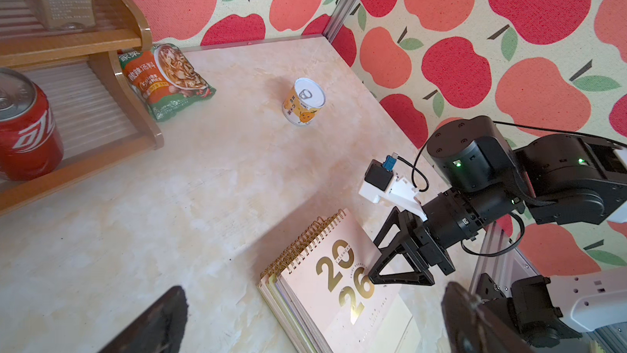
does the red can at (x=9, y=128) fall within 400 millimeters of gripper tips
Answer:
yes
